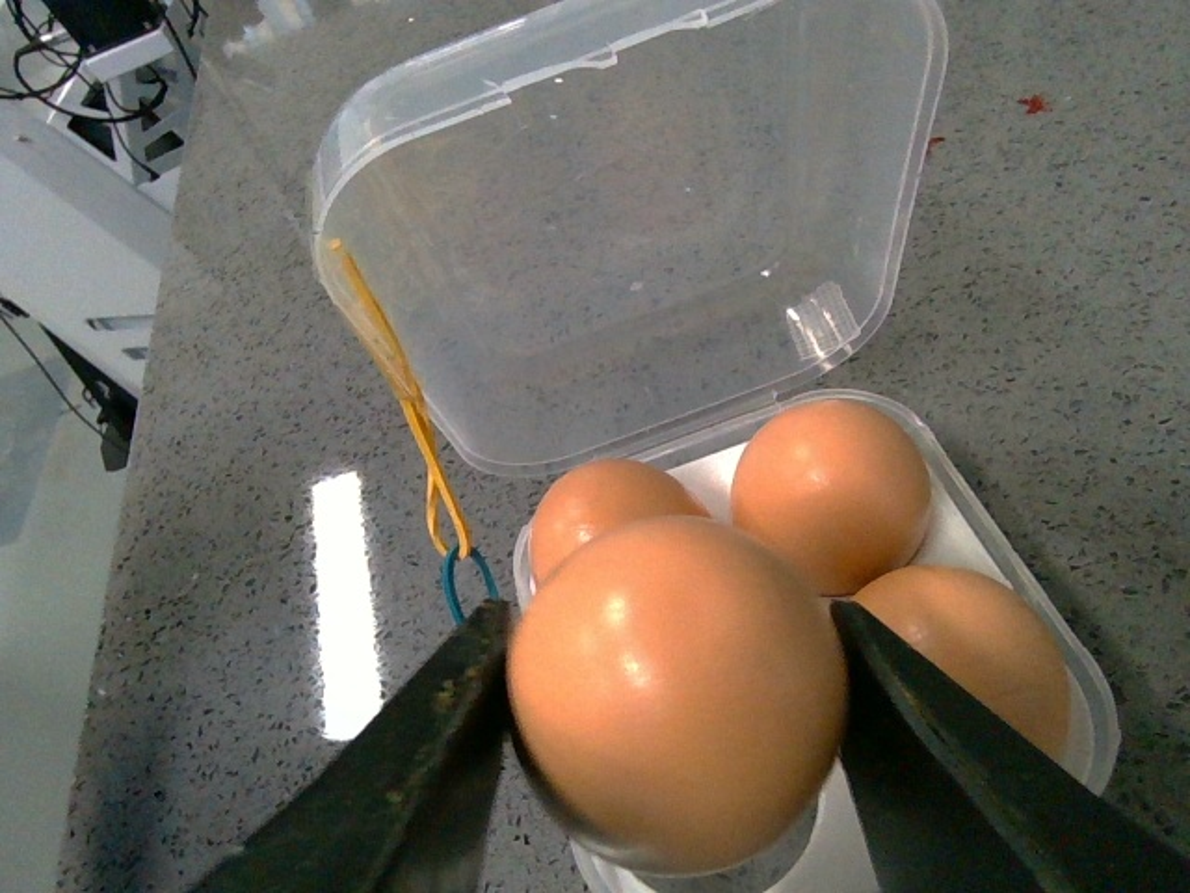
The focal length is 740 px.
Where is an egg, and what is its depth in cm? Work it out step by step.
Pixel: (679, 674)
Endpoints: (554, 574), (796, 816)
Size in the image = √((796 − 554)² + (816 − 574)²) = 342 px
Actual size ≈ 3.7 cm
Depth = focal length × actual size / size in the image = 740 × 3.7 / 342 = 8.0 cm
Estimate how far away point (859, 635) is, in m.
0.090
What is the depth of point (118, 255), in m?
1.026
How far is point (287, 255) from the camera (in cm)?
35.4
